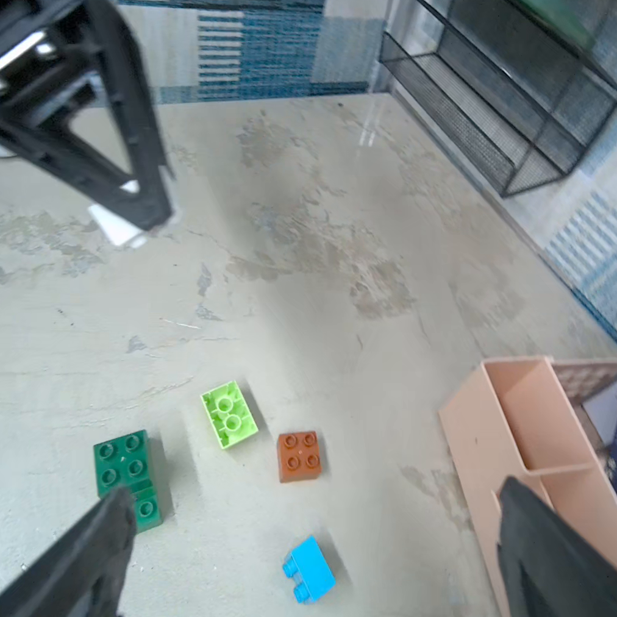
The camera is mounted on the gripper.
wrist-cam fingertip alignment to the light blue brick	Left: 0.6 cm and down: 19.8 cm
gripper advance to level with the light blue brick	10.6 cm
